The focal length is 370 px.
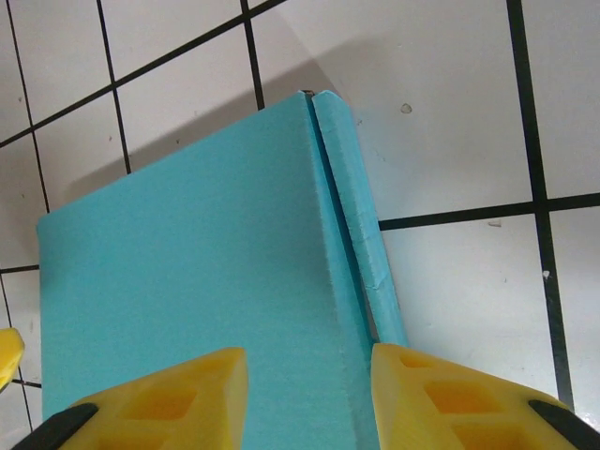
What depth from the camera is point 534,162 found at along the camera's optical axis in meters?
0.117

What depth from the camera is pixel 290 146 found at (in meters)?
0.122

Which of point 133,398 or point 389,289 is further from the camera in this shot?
point 389,289

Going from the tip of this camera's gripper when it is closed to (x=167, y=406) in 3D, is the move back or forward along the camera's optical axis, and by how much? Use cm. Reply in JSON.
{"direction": "back", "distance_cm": 2.2}

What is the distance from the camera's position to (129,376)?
0.557ft

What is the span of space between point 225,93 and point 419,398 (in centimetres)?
15.6

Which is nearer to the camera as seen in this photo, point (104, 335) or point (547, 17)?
point (547, 17)

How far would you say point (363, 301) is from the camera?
0.118 m

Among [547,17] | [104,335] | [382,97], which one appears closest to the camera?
[547,17]

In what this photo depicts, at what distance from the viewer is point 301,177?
12.0 centimetres

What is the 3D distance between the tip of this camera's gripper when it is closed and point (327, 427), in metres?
0.031

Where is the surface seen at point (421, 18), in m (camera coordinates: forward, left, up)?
(0.128, -0.043, 0.074)

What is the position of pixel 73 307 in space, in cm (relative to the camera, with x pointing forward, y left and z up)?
(19.9, 12.2, -4.2)

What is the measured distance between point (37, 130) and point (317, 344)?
267 millimetres

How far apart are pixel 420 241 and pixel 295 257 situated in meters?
0.050

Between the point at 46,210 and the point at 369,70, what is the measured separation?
0.254 meters

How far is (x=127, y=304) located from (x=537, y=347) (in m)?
0.167

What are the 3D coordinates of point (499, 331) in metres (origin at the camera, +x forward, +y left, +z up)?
(0.128, -0.070, -0.036)

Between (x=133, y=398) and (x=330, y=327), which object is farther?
(x=330, y=327)

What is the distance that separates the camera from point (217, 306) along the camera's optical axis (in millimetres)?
137

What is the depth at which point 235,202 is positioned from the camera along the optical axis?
0.133 meters

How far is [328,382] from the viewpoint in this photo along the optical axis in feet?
0.366

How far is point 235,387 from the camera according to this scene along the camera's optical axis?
0.081m

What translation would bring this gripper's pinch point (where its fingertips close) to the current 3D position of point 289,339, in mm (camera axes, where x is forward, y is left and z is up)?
(26, 5, -1)

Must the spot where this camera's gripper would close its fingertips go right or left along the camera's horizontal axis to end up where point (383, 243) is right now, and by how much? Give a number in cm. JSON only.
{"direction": "right", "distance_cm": 3.1}

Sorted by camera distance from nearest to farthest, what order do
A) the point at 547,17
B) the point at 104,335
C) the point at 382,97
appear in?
the point at 547,17
the point at 382,97
the point at 104,335

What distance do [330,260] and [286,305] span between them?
0.022 meters
